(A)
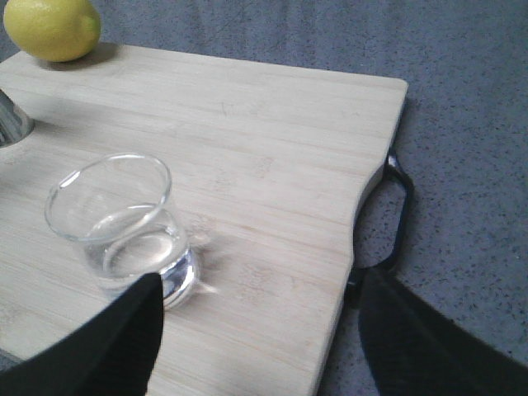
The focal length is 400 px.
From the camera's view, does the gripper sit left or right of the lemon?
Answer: Right.
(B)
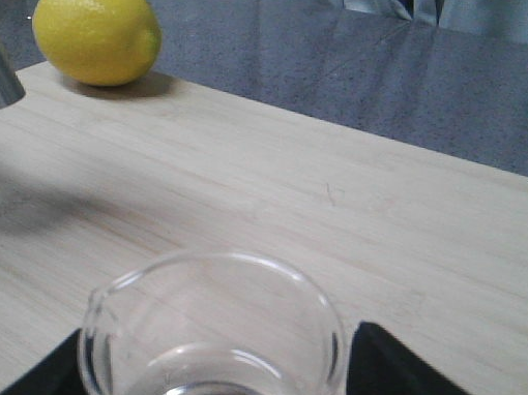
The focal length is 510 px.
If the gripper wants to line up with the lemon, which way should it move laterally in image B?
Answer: Left.
